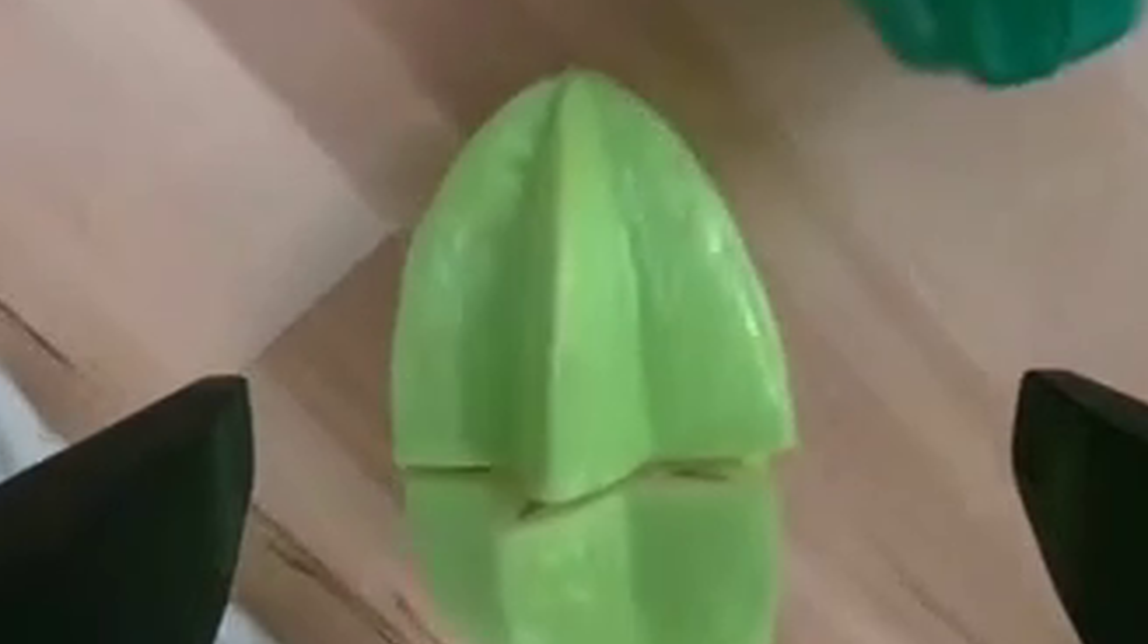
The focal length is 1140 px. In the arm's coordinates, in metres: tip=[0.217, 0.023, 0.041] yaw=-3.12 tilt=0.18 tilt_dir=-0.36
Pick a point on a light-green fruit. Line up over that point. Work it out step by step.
Light-green fruit: at (589, 400)
Going straight down, the gripper lands at: (665, 335)
Gap right in the image ~ -0.008 m
Gap up in the image ~ -0.007 m
Image right, in the arm's axes = (cos(yaw), sin(yaw)) = (cos(-3.12), sin(-3.12)) = (-1.000, -0.022)
Image up, in the arm's axes = (-sin(yaw), cos(yaw)) = (0.022, -1.000)
Move = gap right * image right + gap up * image up = -0.008 * (-1.000, -0.022) + (-0.007) * (0.022, -1.000) = (0.008, 0.007) m
Target = tip + move = (0.217, 0.023) + (0.008, 0.007) = (0.225, 0.030) m
Distance to move = sqrt(0.008**2 + 0.007**2) = 0.011 m
Lined up before the move (within 0.02 m)? 0.011 < 0.02, so yes
